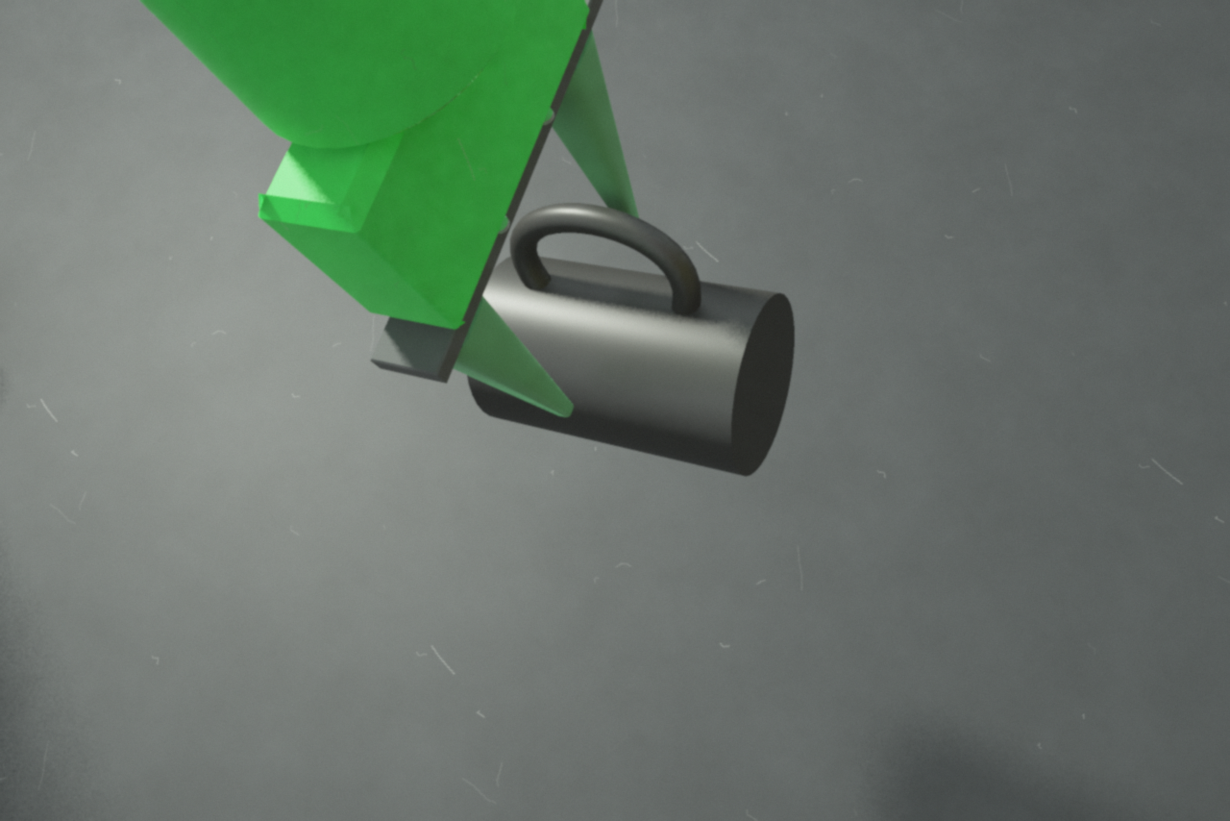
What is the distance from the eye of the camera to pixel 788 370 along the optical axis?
15.03 inches

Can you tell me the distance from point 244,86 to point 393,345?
0.08 meters

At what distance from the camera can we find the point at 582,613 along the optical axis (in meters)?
0.60

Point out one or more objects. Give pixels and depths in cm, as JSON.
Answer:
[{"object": "mug", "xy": [643, 345], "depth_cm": 34.2}]

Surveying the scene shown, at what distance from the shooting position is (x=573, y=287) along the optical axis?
14.26 inches

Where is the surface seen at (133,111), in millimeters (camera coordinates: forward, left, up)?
(761, 365, 227)

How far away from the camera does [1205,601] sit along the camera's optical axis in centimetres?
58.2

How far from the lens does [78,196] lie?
2.403 ft

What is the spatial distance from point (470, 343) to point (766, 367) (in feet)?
0.43

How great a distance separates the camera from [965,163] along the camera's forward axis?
0.71 meters

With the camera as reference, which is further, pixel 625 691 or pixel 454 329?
pixel 625 691

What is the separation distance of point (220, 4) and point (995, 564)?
0.54 metres

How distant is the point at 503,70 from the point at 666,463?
0.41 metres

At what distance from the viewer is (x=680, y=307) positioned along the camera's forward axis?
33.9cm

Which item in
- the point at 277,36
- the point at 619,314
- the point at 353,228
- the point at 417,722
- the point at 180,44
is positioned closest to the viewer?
the point at 277,36

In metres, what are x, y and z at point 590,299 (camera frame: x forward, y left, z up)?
(0.357, 0.009, 0.039)

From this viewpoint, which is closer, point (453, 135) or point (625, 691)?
point (453, 135)

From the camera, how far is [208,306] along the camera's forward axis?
691 mm
